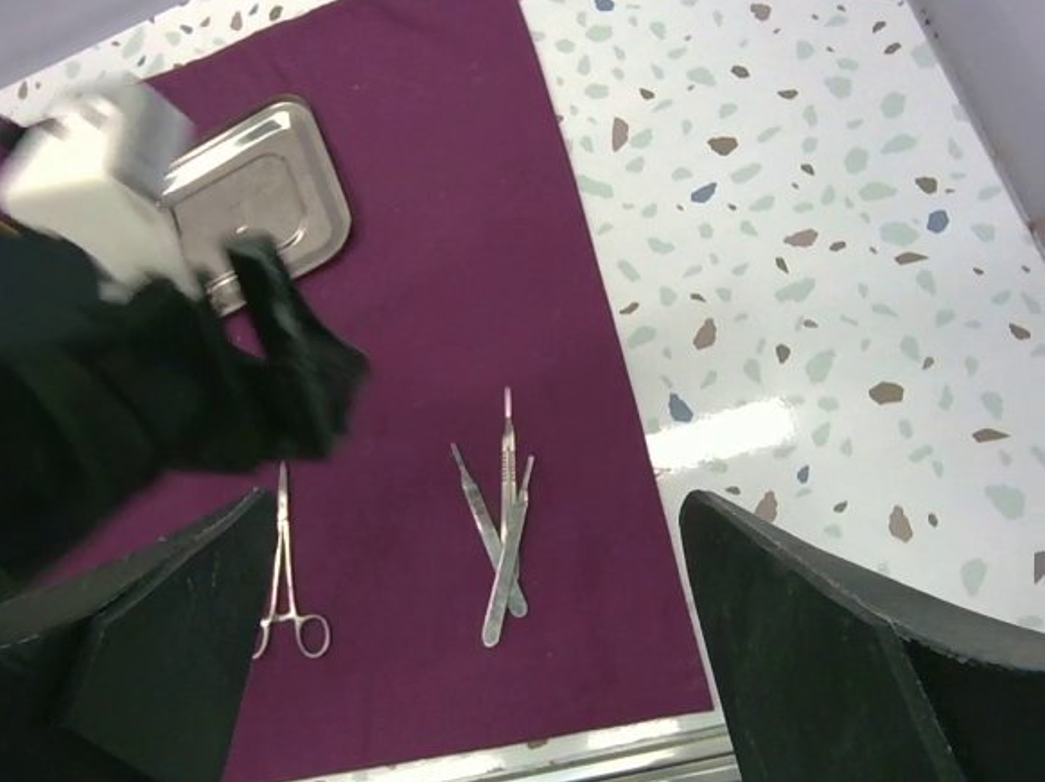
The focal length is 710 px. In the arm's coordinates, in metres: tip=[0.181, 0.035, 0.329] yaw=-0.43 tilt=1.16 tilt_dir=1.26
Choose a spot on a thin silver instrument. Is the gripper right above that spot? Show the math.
Thin silver instrument: at (483, 522)
Going straight down, the gripper lands at: (620, 582)
Offset right in the picture ≈ -0.088 m
Offset up in the picture ≈ 0.040 m
Picture right, in the arm's axes = (cos(yaw), sin(yaw)) = (cos(-0.43), sin(-0.43)) = (0.909, -0.417)
Picture up, in the arm's axes = (-sin(yaw), cos(yaw)) = (0.417, 0.909)
Move = offset right * picture right + offset up * picture up = -0.088 * (0.909, -0.417) + 0.040 * (0.417, 0.909) = (-0.063, 0.073) m
Goal = tip + move = (0.181, 0.035) + (-0.063, 0.073) = (0.118, 0.108) m
Distance to move = sqrt((-0.063)^2 + 0.073^2) = 0.096 m
Lined up (within 0.02 m)? 0.096 >= 0.02, so no
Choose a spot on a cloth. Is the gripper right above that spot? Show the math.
Cloth: at (464, 280)
Going straight down, the gripper lands at: (620, 582)
Offset right in the picture ≈ -0.100 m
Offset up in the picture ≈ 0.216 m
Picture right, in the arm's axes = (cos(yaw), sin(yaw)) = (cos(-0.43), sin(-0.43)) = (0.909, -0.417)
Picture up, in the arm's axes = (-sin(yaw), cos(yaw)) = (0.417, 0.909)
Move = offset right * picture right + offset up * picture up = -0.100 * (0.909, -0.417) + 0.216 * (0.417, 0.909) = (-0.001, 0.238) m
Goal = tip + move = (0.181, 0.035) + (-0.001, 0.238) = (0.180, 0.273) m
Distance to move = sqrt((-0.001)^2 + 0.238^2) = 0.238 m
Lined up (within 0.02 m)? 0.238 >= 0.02, so no
